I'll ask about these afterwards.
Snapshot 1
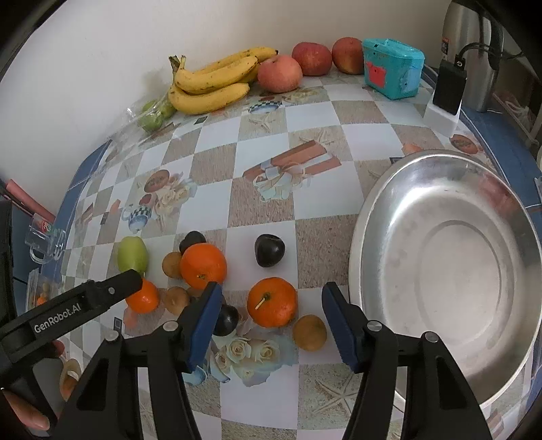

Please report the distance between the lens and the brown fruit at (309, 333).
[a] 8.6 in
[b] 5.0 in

b

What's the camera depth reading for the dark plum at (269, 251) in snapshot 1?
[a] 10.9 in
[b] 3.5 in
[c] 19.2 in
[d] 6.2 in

d

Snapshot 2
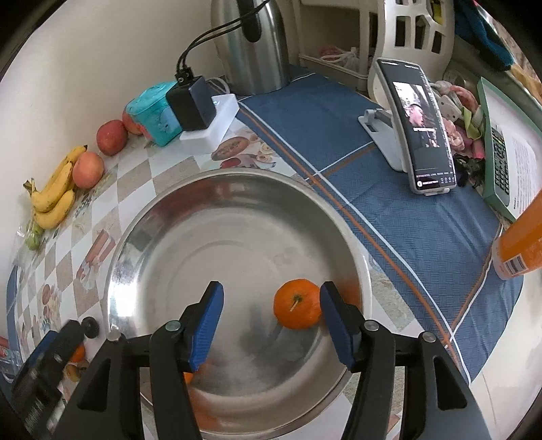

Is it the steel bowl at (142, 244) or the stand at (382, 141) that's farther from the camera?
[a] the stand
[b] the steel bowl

a

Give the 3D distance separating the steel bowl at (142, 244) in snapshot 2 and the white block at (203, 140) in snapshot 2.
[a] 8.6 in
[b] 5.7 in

b

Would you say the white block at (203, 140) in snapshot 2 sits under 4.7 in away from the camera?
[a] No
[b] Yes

a

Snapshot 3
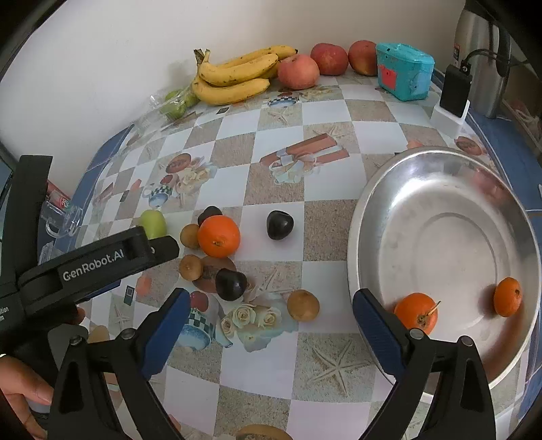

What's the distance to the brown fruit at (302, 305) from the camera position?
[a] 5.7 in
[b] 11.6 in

a

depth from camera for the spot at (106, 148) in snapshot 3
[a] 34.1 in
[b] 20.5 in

b

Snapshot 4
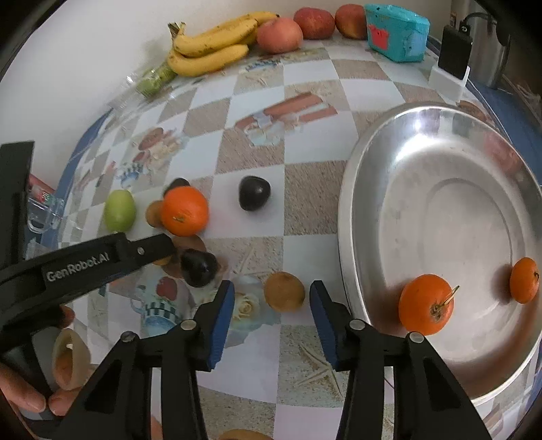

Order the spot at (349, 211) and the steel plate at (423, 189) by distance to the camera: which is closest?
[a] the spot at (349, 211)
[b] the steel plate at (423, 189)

a

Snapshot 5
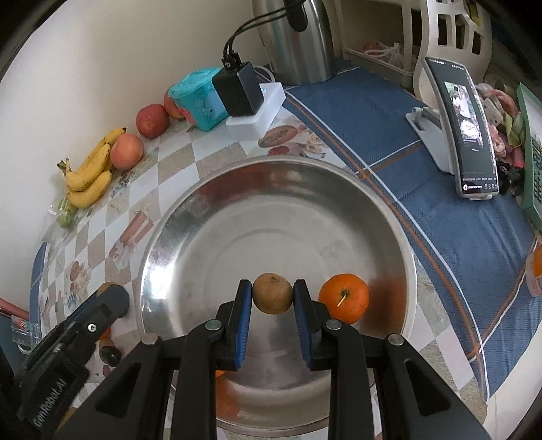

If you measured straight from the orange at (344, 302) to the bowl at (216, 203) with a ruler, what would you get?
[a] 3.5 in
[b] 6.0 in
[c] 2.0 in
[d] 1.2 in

b

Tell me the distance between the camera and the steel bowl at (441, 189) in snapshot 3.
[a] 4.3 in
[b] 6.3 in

b

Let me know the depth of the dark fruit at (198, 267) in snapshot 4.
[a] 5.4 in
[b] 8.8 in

a

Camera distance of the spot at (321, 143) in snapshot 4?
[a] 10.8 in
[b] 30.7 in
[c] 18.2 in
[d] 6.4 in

d

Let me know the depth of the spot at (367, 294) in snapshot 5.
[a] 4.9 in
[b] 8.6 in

a

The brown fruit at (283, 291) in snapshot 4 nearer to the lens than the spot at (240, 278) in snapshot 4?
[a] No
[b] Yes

b

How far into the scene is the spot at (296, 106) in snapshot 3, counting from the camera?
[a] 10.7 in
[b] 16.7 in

a

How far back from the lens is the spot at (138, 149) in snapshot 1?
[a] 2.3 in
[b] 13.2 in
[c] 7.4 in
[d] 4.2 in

b

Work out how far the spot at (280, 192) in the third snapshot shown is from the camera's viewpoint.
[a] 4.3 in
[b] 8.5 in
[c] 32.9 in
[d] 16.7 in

b

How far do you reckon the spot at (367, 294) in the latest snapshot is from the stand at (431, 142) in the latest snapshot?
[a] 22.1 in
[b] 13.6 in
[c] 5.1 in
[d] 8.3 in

d

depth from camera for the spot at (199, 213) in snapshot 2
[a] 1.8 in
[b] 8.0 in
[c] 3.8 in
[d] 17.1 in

b

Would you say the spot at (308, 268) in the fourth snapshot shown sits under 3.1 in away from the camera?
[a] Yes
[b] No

b

